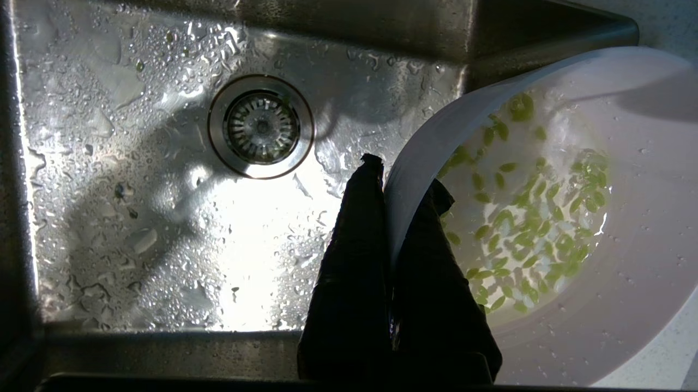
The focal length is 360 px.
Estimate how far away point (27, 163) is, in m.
0.369
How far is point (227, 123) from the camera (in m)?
0.395
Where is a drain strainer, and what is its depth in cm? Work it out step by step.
Location: (260, 118)
Endpoints: (243, 77), (278, 176)
Size in pixels = √((278 - 243)² + (176 - 77)²) = 105 px
Real size ≈ 11.5 cm
Depth = focal length · real size / size in pixels = 360 · 11.5 / 105 = 39.4 cm
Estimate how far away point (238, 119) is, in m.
0.397
